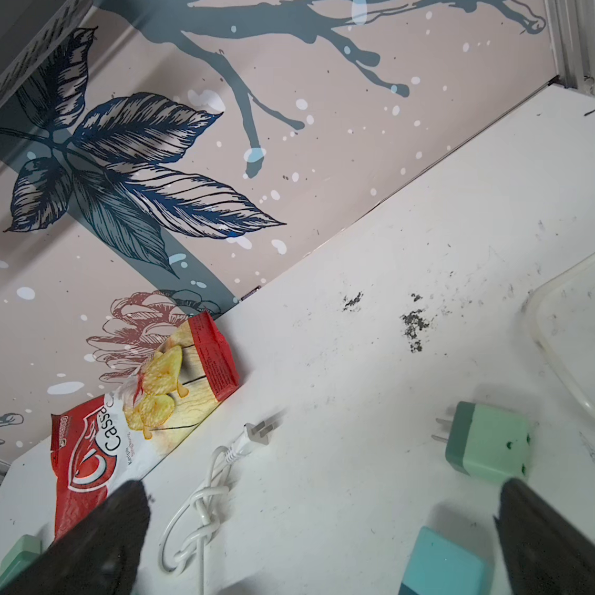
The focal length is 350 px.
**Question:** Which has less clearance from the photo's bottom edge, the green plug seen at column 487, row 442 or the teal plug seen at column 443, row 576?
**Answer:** the teal plug

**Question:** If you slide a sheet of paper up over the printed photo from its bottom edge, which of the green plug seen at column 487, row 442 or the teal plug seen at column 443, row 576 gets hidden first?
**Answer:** the teal plug

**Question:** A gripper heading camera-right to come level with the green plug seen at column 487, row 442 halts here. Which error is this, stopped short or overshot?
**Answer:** stopped short

